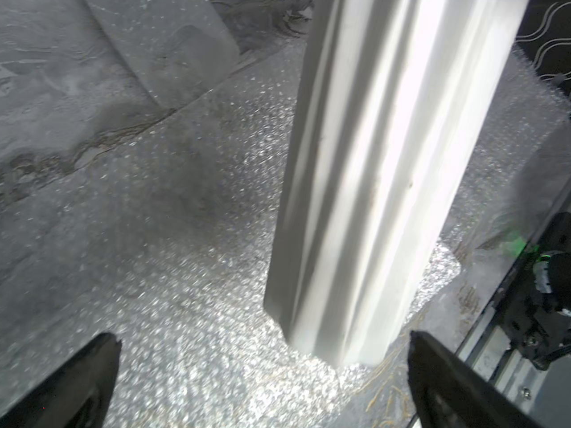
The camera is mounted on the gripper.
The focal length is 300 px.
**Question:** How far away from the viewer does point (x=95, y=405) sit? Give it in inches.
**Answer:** Approx. 3.4 in

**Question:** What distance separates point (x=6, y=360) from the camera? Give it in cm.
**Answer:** Approx. 22.0 cm

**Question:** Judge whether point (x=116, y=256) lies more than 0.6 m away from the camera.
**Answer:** No

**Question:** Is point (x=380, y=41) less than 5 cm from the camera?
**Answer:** No

